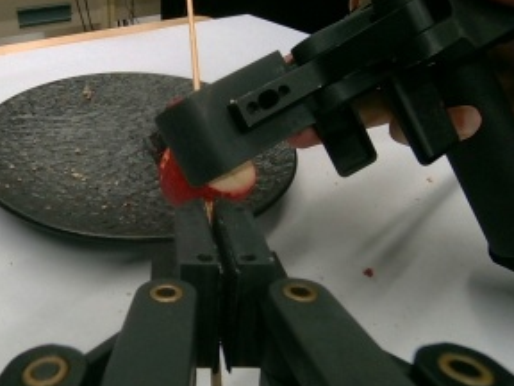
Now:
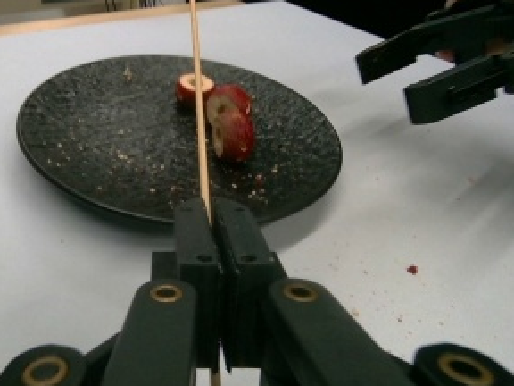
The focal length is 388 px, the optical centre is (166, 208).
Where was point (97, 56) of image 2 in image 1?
[60, 76]
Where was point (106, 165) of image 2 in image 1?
[58, 184]
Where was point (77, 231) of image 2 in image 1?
[28, 252]
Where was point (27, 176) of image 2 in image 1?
out of view
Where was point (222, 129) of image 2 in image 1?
hidden
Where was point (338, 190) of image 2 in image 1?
[296, 196]
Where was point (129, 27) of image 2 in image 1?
[95, 47]
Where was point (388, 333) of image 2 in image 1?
hidden
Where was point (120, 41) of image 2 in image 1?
[85, 61]
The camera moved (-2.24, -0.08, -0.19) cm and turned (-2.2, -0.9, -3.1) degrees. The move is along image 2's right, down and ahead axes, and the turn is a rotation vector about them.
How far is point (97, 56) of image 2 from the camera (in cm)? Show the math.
Same point in image 1: (60, 76)
Lens distortion: small
With the camera's turn undone = (60, 76) rotated by (2.2, 0.9, 3.1) degrees = (73, 54)
Shift in x = 73 - 97 = -24 px
Pixels from centre = 73 - 166 = -93 px
Depth = (focal length · move right - pixels from centre · move ahead) / shift = (388 · (-2.24) - (-93) · (-0.19)) / (-24) = (-869.12 - 17.67) / (-24) = -886.79 / (-24) = 36.9 cm
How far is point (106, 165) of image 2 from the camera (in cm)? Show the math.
Same point in image 1: (58, 184)
Lens distortion: small
With the camera's turn undone = (58, 184) rotated by (2.2, 0.9, 3.1) degrees = (66, 163)
Shift in x = 66 - 106 = -40 px
Pixels from centre = 66 - 166 = -100 px
Depth = (focal length · move right - pixels from centre · move ahead) / shift = (388 · (-2.24) - (-100) · (-0.19)) / (-40) = (-869.12 - 19) / (-40) = -888.12 / (-40) = 22.2 cm
